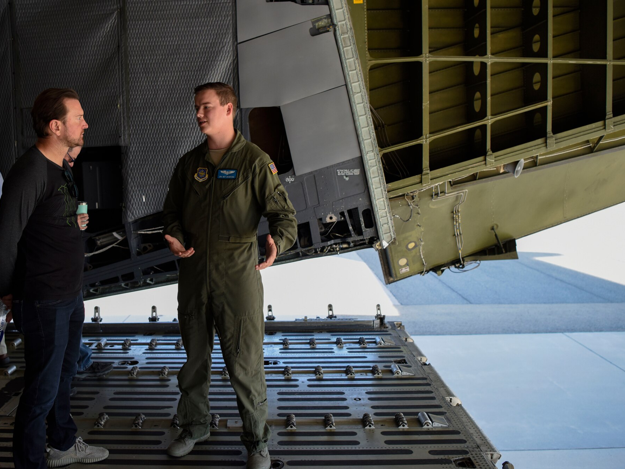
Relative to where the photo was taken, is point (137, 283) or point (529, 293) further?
point (529, 293)

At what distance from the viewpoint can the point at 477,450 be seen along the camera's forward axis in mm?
2850

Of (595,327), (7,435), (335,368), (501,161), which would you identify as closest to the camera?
(7,435)

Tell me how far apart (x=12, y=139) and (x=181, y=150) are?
1454 mm

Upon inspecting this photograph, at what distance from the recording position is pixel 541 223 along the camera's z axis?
5838 millimetres

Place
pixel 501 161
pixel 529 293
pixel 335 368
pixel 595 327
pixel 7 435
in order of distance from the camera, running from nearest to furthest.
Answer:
1. pixel 7 435
2. pixel 335 368
3. pixel 501 161
4. pixel 595 327
5. pixel 529 293

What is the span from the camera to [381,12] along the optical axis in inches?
202

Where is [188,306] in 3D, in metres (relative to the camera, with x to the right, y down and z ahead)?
(-0.64, 0.37, 2.67)

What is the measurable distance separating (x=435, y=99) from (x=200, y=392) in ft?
12.9

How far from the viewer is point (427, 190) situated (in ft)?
17.3

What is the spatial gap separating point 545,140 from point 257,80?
112 inches

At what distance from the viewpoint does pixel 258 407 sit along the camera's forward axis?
2656 mm

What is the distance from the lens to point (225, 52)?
4153 millimetres

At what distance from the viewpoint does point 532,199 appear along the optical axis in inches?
225

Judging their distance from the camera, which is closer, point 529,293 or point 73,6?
point 73,6

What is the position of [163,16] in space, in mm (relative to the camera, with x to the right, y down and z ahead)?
(-1211, -1774, 4170)

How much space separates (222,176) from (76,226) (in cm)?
75

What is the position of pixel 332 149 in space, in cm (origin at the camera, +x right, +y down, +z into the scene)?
(17, -71, 428)

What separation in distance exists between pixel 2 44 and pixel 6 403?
2861 mm

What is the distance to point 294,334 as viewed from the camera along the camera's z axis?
16.4 feet

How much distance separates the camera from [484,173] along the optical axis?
5.39 meters

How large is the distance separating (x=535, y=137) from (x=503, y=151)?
565 mm

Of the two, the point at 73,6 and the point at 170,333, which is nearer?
the point at 73,6
